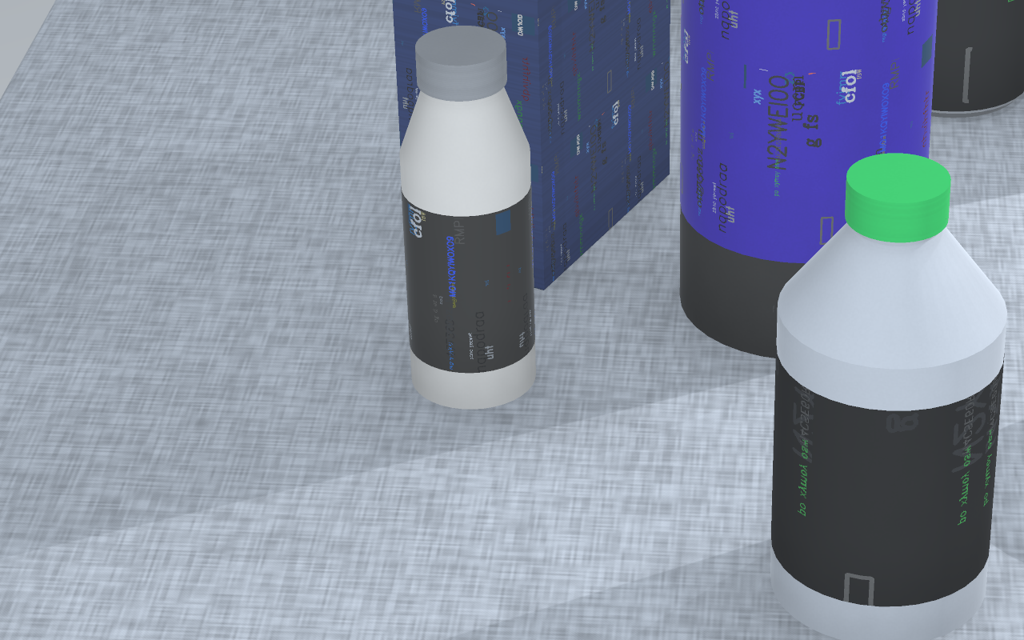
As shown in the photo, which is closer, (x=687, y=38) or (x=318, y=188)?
(x=687, y=38)

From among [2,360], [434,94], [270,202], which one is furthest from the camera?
[270,202]

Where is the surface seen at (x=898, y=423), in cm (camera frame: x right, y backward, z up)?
(11.2, -82.5, -3.0)

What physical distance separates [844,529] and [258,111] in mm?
417

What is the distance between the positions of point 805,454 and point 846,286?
5.6 centimetres

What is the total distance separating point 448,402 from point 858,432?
199mm

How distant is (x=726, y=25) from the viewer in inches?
37.43

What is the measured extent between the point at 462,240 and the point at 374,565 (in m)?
0.116

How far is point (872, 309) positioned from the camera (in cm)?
81.8

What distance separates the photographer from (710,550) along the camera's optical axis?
0.912 metres

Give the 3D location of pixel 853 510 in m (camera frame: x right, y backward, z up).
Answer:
(0.101, -0.844, -0.057)

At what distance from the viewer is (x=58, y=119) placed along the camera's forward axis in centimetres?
117.9

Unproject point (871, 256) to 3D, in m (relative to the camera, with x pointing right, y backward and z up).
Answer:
(0.104, -0.820, 0.018)

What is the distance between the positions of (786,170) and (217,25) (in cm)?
37.0

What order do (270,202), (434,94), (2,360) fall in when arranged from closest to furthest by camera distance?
1. (434,94)
2. (2,360)
3. (270,202)

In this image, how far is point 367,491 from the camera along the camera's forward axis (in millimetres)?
945

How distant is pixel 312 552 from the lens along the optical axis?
36.09 inches

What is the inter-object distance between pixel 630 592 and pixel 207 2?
1.552 ft

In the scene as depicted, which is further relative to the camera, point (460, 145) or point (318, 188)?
point (318, 188)

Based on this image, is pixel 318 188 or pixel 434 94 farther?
pixel 318 188

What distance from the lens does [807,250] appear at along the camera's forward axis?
982 millimetres

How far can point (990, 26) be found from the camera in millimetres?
1134

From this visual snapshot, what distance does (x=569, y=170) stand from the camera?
1044mm
